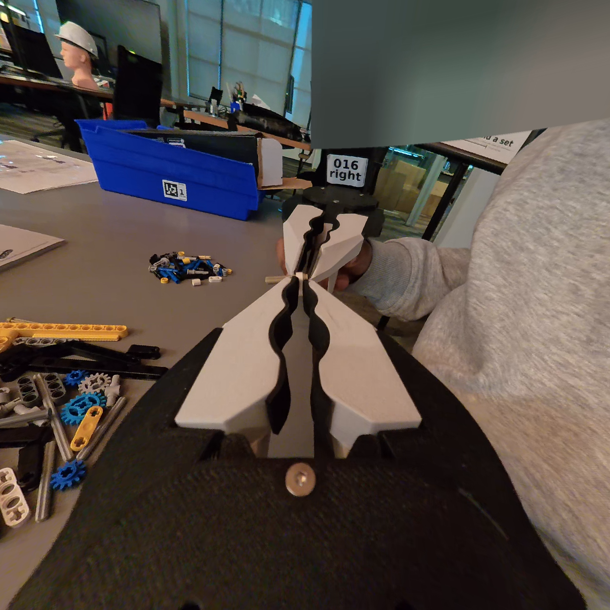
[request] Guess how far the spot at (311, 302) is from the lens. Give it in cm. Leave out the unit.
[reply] 12.2
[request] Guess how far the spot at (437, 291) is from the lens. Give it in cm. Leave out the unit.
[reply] 33.6
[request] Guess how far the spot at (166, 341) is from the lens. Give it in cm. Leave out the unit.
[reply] 22.5
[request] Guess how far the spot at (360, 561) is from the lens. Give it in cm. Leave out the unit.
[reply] 4.1
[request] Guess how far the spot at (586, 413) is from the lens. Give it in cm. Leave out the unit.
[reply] 14.4
